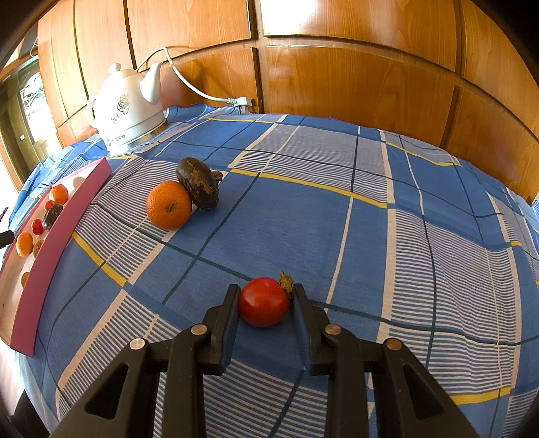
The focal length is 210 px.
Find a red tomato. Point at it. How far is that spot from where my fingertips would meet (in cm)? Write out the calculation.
Where the fingertips would meet: at (267, 291), depth ~ 12.9 cm
Red tomato: at (262, 303), depth ~ 10.0 cm
Forward = object depth - fingertip depth = 10.0 - 12.9 = -2.9 cm
Right of the fingertips ~ -0.2 cm
Down from the fingertips ~ -0.2 cm
Distance = sqrt(forward**2 + right**2 + down**2) = sqrt((-2.9)**2 + (-0.2)**2 + (-0.2)**2) = 2.9 cm
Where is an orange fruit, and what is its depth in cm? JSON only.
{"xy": [167, 201], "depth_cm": 14.2}
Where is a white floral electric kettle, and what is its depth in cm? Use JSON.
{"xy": [128, 107], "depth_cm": 26.1}
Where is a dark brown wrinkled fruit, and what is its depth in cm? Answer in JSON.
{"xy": [193, 174], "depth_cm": 14.6}
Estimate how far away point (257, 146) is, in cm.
25.1
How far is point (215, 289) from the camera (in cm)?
12.5
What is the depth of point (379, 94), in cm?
26.5
